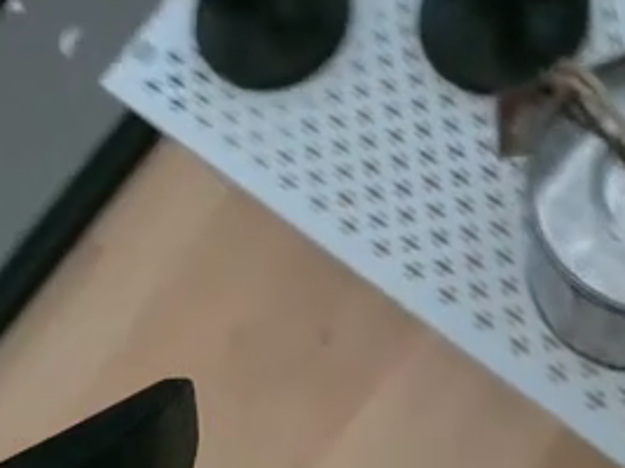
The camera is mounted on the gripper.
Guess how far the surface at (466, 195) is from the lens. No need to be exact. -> ~29 centimetres
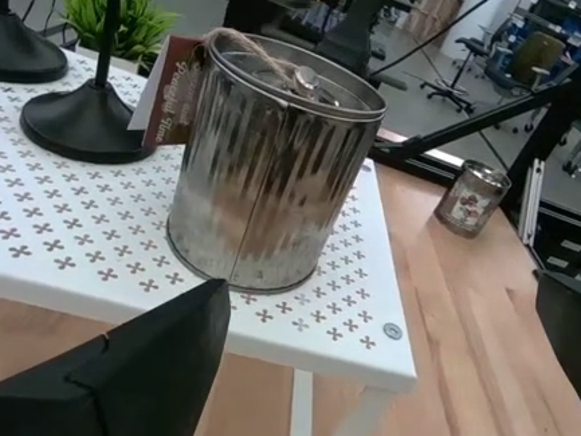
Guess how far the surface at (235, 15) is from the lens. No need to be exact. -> ~97 centimetres
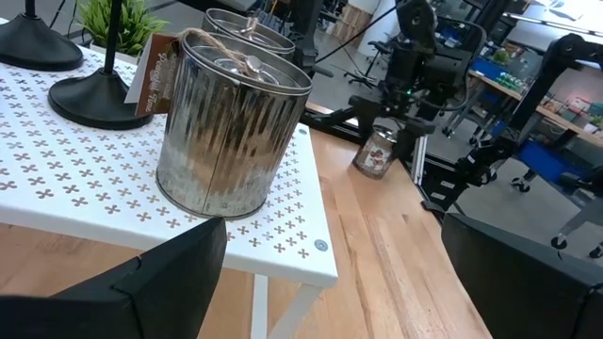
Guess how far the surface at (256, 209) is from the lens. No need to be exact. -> ~21 centimetres
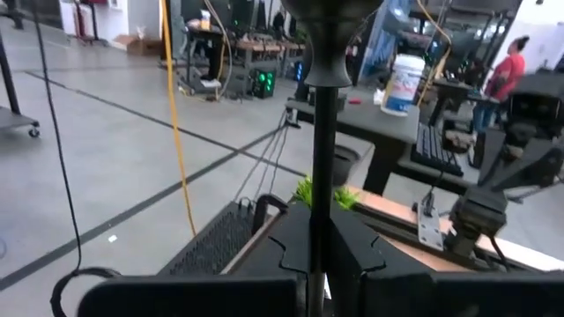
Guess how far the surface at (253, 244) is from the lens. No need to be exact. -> ~53 centimetres
